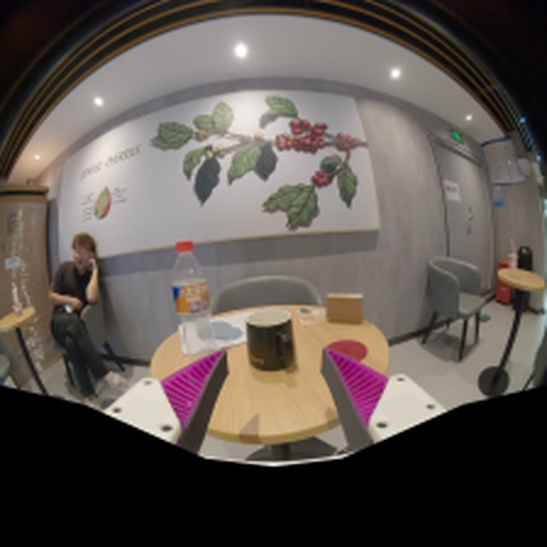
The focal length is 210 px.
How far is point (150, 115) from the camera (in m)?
1.171
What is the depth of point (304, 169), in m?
1.365
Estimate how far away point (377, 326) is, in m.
1.670
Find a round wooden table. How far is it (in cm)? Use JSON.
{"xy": [269, 406], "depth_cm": 26.9}
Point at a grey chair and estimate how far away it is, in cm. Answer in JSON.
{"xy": [264, 294], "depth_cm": 136.4}
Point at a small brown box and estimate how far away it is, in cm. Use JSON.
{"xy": [345, 308], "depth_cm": 54.1}
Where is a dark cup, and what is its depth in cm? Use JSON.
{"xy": [269, 343], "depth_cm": 35.5}
